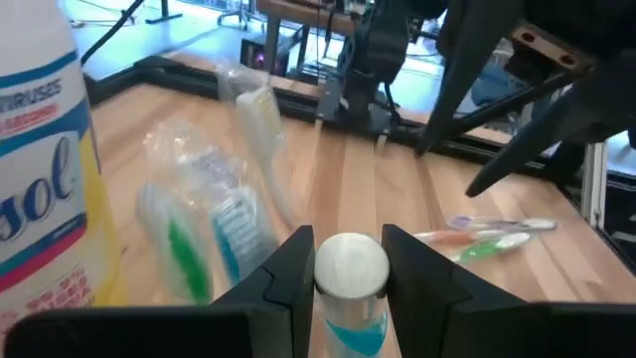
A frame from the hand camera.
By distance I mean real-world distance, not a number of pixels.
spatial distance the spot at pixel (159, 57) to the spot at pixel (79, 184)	542 mm
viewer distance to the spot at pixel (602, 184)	479 mm
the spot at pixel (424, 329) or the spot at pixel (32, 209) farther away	the spot at pixel (32, 209)
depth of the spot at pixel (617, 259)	406 mm
